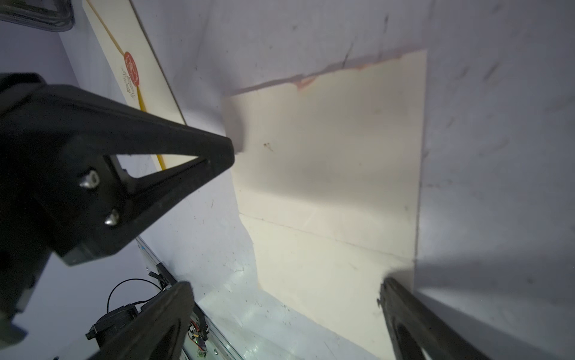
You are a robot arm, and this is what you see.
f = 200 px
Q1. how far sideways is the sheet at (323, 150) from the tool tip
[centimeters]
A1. Probably 1.8 centimeters to the right.

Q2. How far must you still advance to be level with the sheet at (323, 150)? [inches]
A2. Still 1.1 inches.

